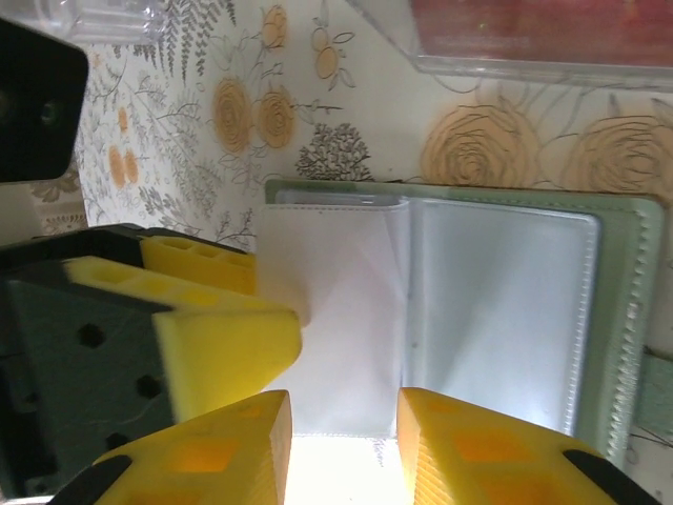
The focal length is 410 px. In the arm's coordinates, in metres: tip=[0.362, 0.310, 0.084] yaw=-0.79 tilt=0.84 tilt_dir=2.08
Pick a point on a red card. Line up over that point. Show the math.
Red card: pixel (536, 21)
Going straight down, the gripper lands at: (478, 329)
Error right in the picture ≈ 0.015 m
Error up in the picture ≈ 0.086 m
Picture right, in the arm's axes = (cos(yaw), sin(yaw)) = (cos(-0.79), sin(-0.79)) = (0.704, -0.710)
Picture up, in the arm's axes = (-sin(yaw), cos(yaw)) = (0.710, 0.704)
Move = error right × picture right + error up × picture up = 0.015 × (0.704, -0.710) + 0.086 × (0.710, 0.704) = (0.072, 0.050) m
Goal = tip + move = (0.362, 0.310) + (0.072, 0.050) = (0.434, 0.360) m
Distance to move = √(0.072² + 0.050²) = 0.088 m
Already lined up (within 0.02 m)? 0.088 ≥ 0.02, so no
